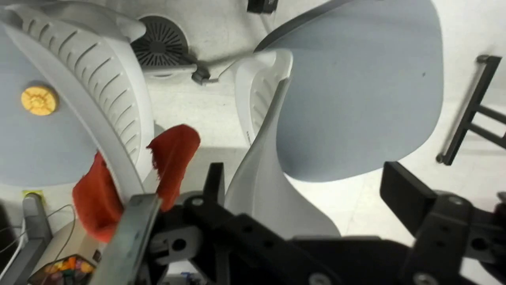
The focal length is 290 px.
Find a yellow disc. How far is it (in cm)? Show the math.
Location: (39, 97)
Edges: (39, 86), (39, 115)
Size in pixels = 115 − 86 = 29 px
Actual size ≈ 7.2 cm
Depth = focal length × actual size / size in pixels = 290 × 7.2 / 29 = 72.0 cm
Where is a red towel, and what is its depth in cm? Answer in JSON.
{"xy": [174, 145], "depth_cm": 47.5}
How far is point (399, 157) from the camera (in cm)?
81.3
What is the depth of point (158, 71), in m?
1.04
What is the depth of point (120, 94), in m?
0.67
